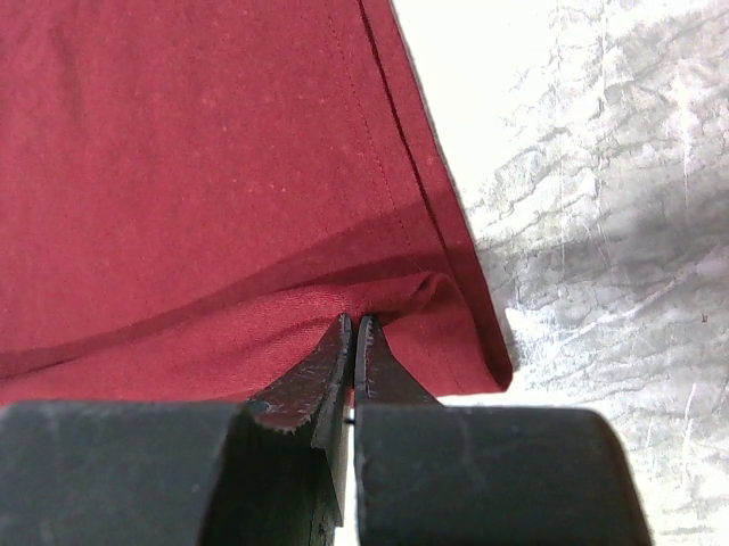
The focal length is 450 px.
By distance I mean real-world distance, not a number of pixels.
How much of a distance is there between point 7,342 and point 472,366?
0.37 m

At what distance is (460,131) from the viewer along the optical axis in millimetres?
166

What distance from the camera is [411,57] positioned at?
0.544 ft

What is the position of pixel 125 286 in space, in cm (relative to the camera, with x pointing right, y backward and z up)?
(-15.1, -27.1, -0.9)

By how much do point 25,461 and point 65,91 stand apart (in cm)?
28.4

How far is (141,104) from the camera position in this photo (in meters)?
0.23

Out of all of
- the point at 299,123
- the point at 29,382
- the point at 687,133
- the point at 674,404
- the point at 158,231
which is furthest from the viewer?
the point at 29,382

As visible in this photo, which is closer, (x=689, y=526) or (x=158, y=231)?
(x=689, y=526)

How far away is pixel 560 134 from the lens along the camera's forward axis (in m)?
0.15

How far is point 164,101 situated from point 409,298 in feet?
0.52

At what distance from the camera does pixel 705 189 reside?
14.0 cm

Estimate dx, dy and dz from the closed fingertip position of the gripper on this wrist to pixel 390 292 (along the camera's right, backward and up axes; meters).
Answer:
(0.012, -0.024, 0.010)

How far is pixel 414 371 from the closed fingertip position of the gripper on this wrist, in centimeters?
5.4

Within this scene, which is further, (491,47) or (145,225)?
(145,225)

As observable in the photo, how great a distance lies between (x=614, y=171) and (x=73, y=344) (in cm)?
34.5

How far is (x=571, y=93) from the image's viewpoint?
0.15 metres

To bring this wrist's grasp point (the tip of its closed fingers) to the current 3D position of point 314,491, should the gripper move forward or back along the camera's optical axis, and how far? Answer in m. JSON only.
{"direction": "back", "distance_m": 0.088}

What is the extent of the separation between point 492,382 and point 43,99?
0.29m

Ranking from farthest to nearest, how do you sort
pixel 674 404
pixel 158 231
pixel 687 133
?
pixel 158 231 > pixel 674 404 > pixel 687 133

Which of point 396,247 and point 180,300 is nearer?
point 396,247

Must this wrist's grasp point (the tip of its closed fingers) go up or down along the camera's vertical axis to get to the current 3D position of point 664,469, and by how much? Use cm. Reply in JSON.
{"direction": "down", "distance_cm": 5.7}

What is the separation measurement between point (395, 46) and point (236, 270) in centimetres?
13.1

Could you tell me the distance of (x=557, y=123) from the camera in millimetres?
152

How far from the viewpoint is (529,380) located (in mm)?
181

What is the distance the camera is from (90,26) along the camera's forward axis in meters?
0.23

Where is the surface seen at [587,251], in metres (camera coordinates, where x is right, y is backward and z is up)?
(0.076, -0.159, 0.007)

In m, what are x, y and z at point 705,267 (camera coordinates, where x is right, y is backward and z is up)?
(0.109, -0.145, 0.001)
